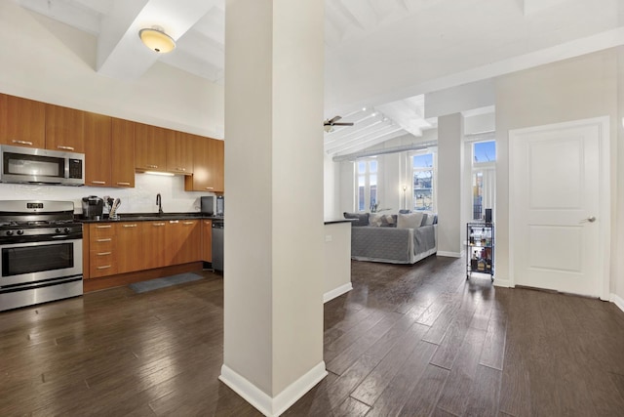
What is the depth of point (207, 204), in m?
4.94
